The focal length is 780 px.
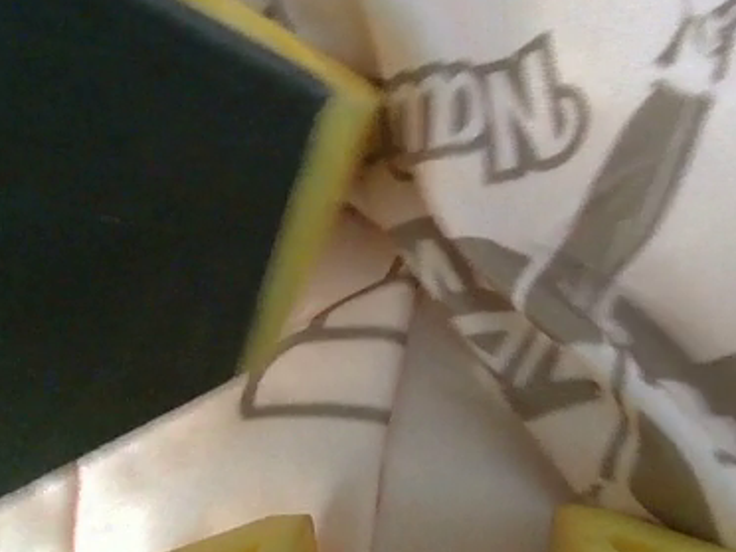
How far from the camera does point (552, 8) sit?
8.7 centimetres

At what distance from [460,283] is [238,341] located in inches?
1.13

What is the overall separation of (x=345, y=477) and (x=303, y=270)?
0.115ft

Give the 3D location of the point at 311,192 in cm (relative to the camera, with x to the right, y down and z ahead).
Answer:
(-0.5, -0.8, 7.3)

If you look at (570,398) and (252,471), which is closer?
(570,398)

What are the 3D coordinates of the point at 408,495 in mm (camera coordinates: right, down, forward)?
(5, 28, 99)

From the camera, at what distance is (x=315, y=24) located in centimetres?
9.7

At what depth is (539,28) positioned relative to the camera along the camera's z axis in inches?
3.42

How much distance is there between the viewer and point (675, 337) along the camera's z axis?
0.085 metres

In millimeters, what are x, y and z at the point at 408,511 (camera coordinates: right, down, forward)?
(5, 30, 99)

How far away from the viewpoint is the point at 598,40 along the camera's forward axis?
85 millimetres

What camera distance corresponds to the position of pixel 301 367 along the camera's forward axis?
10.6 centimetres

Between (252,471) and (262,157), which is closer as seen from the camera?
(262,157)

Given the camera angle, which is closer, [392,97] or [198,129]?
[198,129]

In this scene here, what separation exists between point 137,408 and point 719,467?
0.198 ft

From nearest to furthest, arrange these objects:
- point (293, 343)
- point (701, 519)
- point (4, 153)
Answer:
point (4, 153) < point (701, 519) < point (293, 343)

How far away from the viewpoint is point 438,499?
9.8cm

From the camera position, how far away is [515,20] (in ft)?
0.288

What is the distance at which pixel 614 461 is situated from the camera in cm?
8.6

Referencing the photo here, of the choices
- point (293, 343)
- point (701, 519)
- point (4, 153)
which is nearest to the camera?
point (4, 153)

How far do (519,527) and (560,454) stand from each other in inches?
0.46

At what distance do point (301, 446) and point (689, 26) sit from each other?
7.1cm

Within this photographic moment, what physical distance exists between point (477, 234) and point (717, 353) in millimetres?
30
